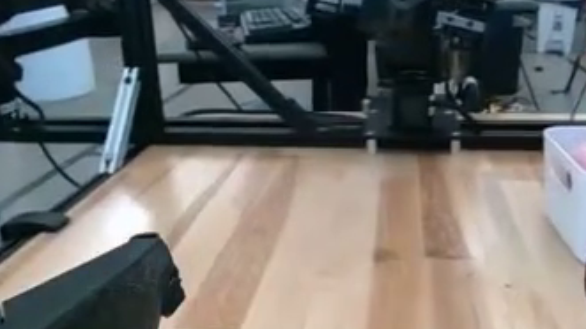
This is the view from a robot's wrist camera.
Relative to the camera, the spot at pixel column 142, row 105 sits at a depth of 792 mm.
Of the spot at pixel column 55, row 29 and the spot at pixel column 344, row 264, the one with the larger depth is the spot at pixel column 55, row 29.
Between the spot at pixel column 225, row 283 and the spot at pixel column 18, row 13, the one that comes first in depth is the spot at pixel column 225, row 283.
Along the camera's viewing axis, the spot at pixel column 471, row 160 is 695 mm out.
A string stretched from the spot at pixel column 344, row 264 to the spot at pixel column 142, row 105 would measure 430 mm.
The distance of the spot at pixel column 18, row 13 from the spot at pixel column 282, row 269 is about 610 mm.
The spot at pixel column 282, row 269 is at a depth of 475 mm.
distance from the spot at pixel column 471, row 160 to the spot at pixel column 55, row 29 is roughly 617 mm
